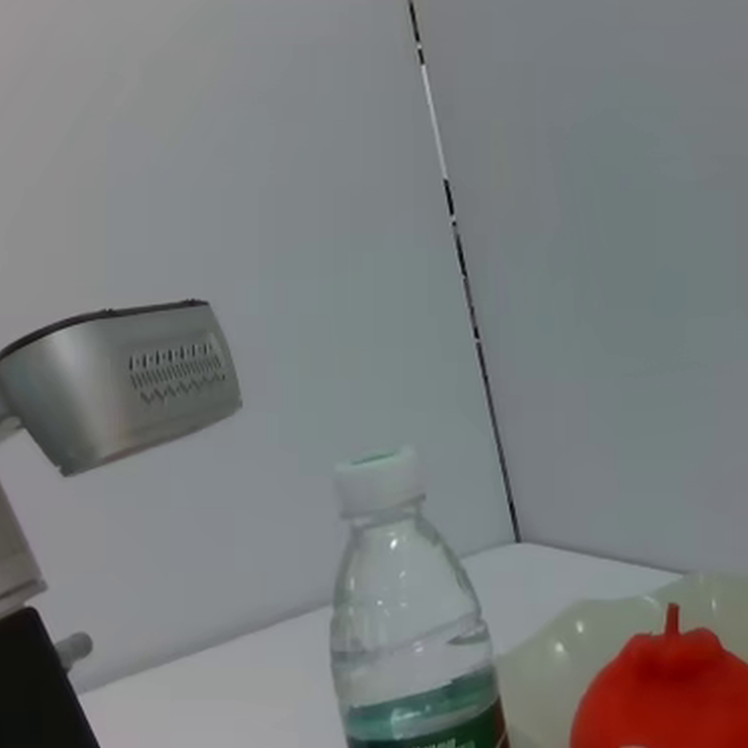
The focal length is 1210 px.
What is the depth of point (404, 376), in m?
0.989
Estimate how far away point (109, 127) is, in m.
0.887
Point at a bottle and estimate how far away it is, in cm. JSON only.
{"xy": [414, 654], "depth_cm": 43.4}
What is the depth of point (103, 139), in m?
0.884
